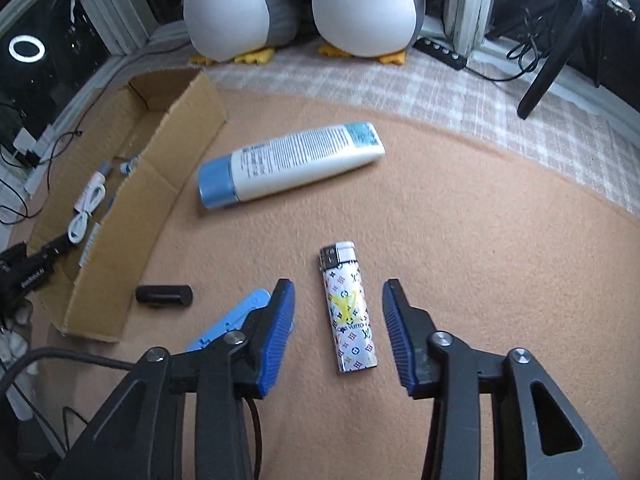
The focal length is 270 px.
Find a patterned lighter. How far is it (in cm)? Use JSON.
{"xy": [352, 332], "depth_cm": 14.9}
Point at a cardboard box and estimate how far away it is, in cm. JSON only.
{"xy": [182, 129], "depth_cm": 19.6}
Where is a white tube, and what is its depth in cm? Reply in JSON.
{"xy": [297, 159], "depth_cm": 19.0}
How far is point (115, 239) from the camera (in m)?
0.152
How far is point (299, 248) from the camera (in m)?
0.188
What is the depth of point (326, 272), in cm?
16.9
